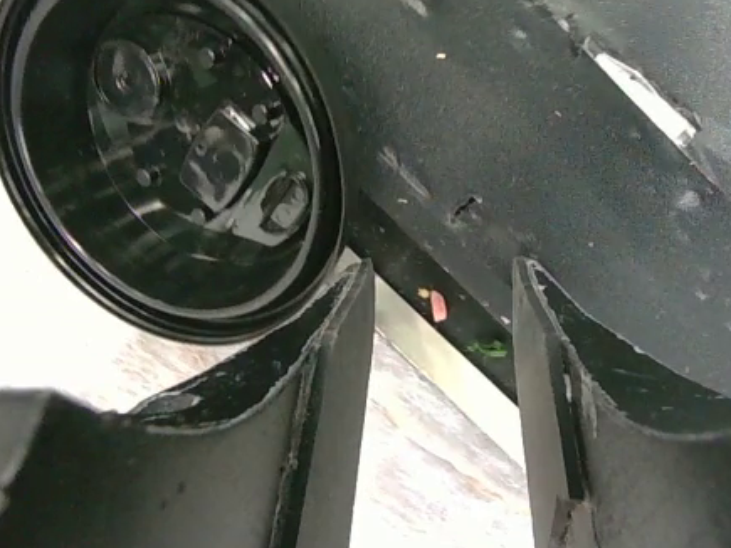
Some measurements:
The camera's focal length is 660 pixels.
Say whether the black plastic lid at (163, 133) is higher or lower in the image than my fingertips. higher
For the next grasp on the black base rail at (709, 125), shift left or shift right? right
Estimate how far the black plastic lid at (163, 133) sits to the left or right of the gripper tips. left by 67 millimetres
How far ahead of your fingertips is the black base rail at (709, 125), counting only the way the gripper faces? roughly 9 millimetres
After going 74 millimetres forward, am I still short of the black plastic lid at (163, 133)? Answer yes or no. no
